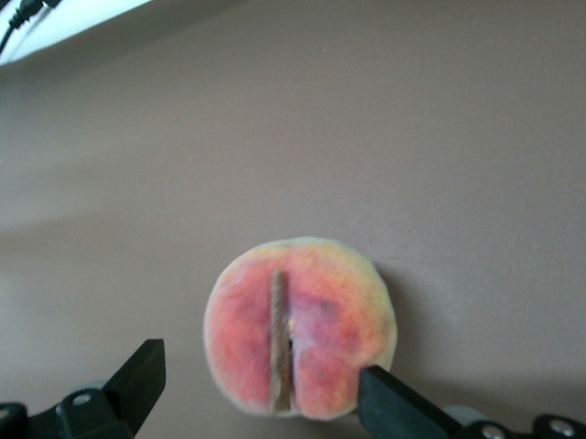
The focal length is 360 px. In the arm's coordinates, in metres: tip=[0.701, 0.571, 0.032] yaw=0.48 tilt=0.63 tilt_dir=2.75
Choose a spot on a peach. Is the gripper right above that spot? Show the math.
Peach: pixel (341, 326)
Spot straight below the gripper: (272, 349)
Error right in the picture ≈ 0.040 m
Error up in the picture ≈ 0.007 m
Picture right, in the arm's axes = (cos(yaw), sin(yaw)) = (cos(0.48), sin(0.48)) = (0.887, 0.462)
Picture up, in the arm's axes = (-sin(yaw), cos(yaw)) = (-0.462, 0.887)
Move = error right · picture right + error up · picture up = 0.040 · (0.887, 0.462) + 0.007 · (-0.462, 0.887) = (0.032, 0.025) m
Goal = tip + move = (0.701, 0.571) + (0.032, 0.025) = (0.733, 0.596) m
Distance to move = √(0.032² + 0.025²) = 0.041 m
Lined up (within 0.02 m)? 0.041 ≥ 0.02, so no
